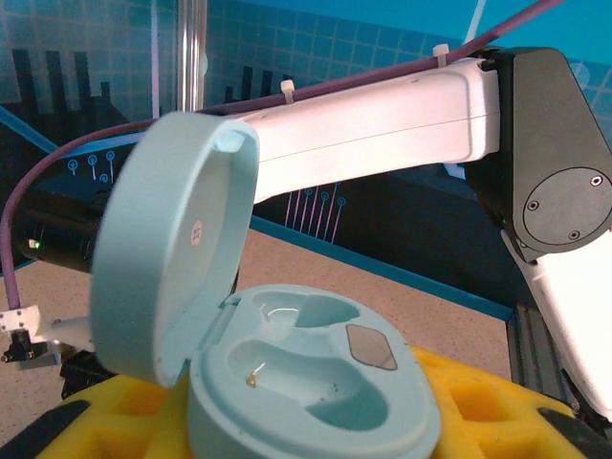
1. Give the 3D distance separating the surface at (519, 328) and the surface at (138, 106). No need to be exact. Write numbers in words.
seven hundred seventy-three millimetres
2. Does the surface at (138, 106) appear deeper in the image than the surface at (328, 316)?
yes
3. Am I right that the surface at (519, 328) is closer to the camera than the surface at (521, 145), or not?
no
